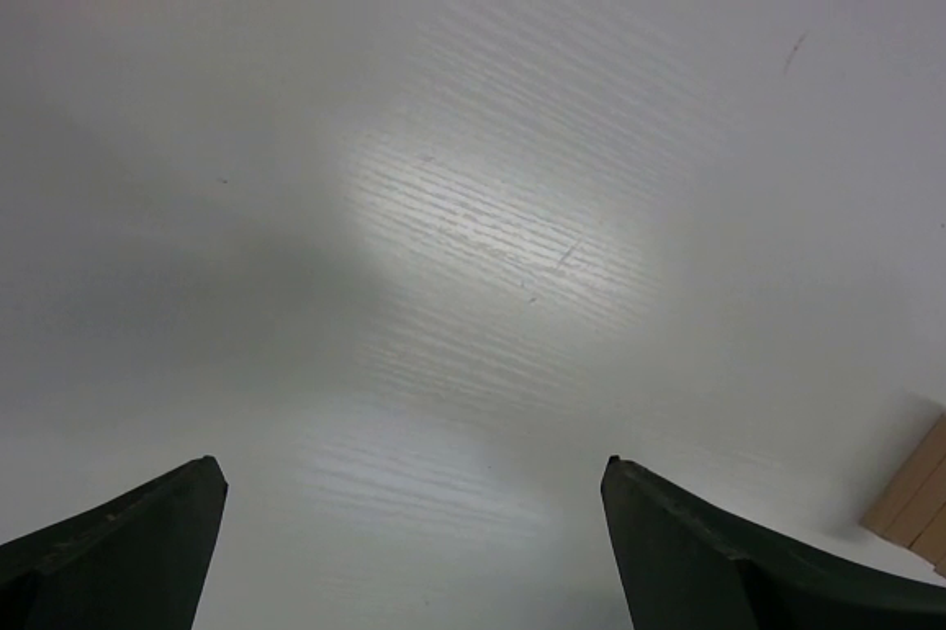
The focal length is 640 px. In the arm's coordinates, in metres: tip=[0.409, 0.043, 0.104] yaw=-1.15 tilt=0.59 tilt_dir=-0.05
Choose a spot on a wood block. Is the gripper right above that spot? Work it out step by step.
Wood block: at (881, 511)
Spot straight below the gripper: (343, 358)
Error right in the image ≈ 0.292 m
Error up in the image ≈ -0.119 m
Image right, in the arm's axes = (cos(yaw), sin(yaw)) = (cos(-1.15), sin(-1.15)) = (0.408, -0.913)
Image up, in the arm's axes = (-sin(yaw), cos(yaw)) = (0.913, 0.408)
Move = error right · image right + error up · image up = 0.292 · (0.408, -0.913) + (-0.119) · (0.913, 0.408) = (0.010, -0.315) m
New position = tip + move = (0.409, 0.043) + (0.010, -0.315) = (0.419, -0.272) m
Length of the move = √(0.010² + (-0.315)²) = 0.315 m
Lined up (within 0.02 m)? 0.315 ≥ 0.02, so no
